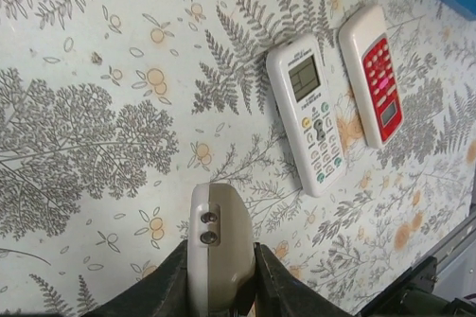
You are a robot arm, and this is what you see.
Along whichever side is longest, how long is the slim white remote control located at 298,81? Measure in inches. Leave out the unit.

5.0

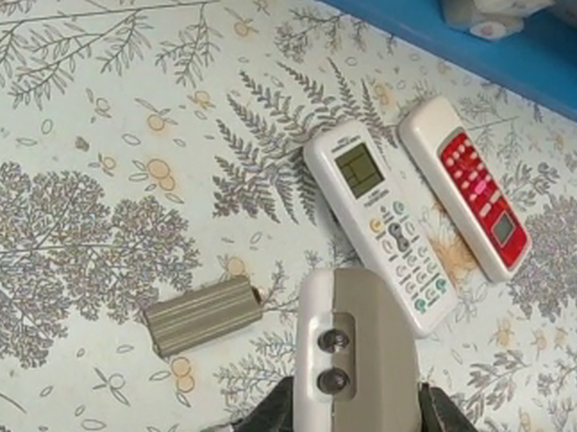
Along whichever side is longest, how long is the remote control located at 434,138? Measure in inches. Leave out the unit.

5.2

